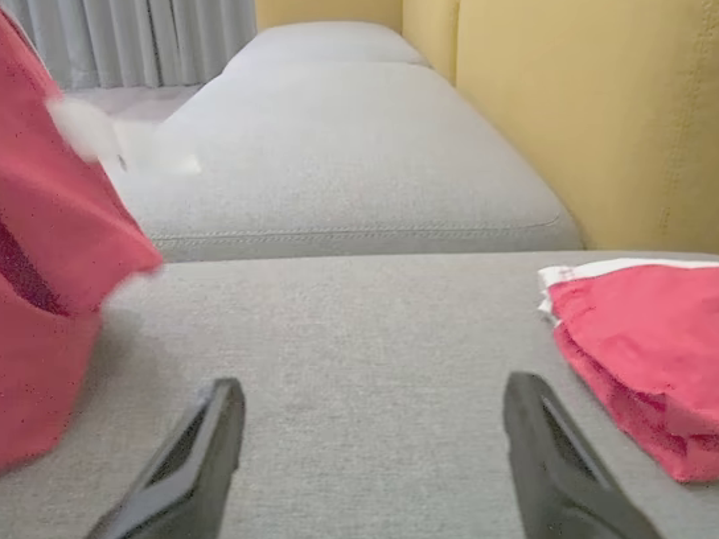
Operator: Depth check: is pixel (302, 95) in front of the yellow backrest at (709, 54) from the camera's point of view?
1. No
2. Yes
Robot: 1.
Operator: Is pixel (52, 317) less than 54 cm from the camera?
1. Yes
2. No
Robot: 1.
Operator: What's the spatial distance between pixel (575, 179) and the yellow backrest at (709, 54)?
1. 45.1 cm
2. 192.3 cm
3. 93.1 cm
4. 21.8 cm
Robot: 4.
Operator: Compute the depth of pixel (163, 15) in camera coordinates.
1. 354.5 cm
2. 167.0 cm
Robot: 1.
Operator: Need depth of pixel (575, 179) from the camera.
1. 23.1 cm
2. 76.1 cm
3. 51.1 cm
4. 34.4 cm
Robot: 2.
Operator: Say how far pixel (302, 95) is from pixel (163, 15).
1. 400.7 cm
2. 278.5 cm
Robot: 2.
